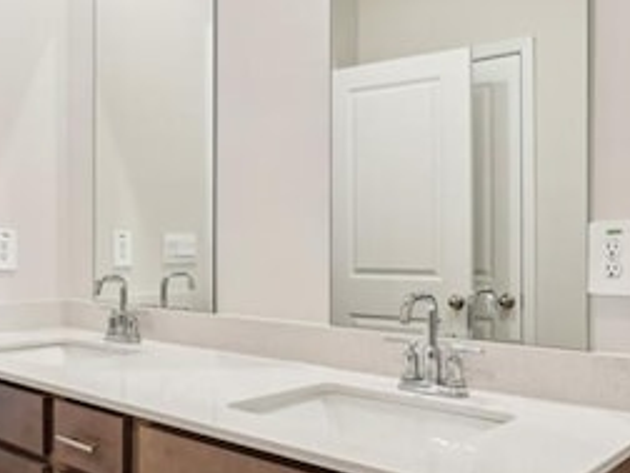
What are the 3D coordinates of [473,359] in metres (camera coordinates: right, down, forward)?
(0.33, 0.26, 1.56)

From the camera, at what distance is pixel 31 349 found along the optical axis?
2.23 metres

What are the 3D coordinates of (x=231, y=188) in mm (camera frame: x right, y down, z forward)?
(-239, -133, 2093)

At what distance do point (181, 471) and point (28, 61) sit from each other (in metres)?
1.73

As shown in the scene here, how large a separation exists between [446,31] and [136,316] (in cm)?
126

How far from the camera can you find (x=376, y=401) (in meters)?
1.57

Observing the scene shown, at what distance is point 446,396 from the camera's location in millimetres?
1487

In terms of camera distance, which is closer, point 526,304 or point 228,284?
point 526,304

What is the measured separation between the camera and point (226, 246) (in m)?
2.11

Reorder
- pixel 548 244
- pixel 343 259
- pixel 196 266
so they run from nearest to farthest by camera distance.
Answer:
pixel 548 244
pixel 343 259
pixel 196 266

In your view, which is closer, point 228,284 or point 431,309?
point 431,309

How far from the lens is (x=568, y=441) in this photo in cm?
121

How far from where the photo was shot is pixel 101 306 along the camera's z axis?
2.47 metres

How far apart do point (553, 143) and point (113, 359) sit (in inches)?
50.4

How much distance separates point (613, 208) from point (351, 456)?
0.71 m

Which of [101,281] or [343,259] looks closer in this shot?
[343,259]

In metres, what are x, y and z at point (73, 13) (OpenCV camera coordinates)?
(-0.86, -0.79, 2.61)

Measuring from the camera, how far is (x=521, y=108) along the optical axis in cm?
154

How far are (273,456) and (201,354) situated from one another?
34.5 inches

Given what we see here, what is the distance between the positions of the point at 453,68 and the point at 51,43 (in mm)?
1581

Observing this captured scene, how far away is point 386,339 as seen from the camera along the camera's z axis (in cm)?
171

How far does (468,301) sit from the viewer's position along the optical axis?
160 cm

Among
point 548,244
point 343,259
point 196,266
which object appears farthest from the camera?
point 196,266
